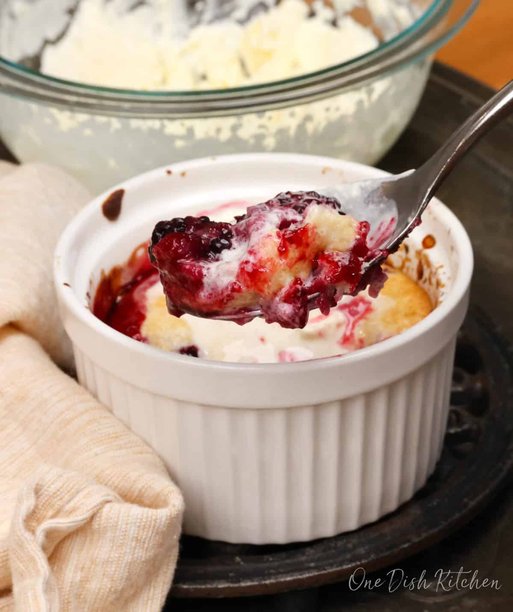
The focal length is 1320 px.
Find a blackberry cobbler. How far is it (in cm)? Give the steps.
Position in the image: (263, 259)
Endpoints: (158, 270), (375, 250)
Apparent size = √((375 - 158)² + (270 - 250)²) = 218 px
Actual size ≈ 4.8 cm
Distance from the camera = focal length · actual size / apparent size = 1320 · 4.8 / 218 = 29.1 cm
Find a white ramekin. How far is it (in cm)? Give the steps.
Position in the image: (269, 410)
Endpoints: (73, 221), (419, 487)
Apparent size = √((419 - 73)² + (487 - 221)²) = 436 px
Actual size ≈ 10.3 cm
Distance from the camera = focal length · actual size / apparent size = 1320 · 10.3 / 436 = 31.2 cm
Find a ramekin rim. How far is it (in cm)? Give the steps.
Position in the image: (258, 367)
Endpoints: (54, 278), (467, 288)
Apparent size = √((467 - 54)² + (288 - 278)²) = 413 px
Actual size ≈ 9.6 cm
Distance from the camera = focal length · actual size / apparent size = 1320 · 9.6 / 413 = 30.7 cm
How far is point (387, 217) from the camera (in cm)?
31.8
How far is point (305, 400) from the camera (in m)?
0.30
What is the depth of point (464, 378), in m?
0.36
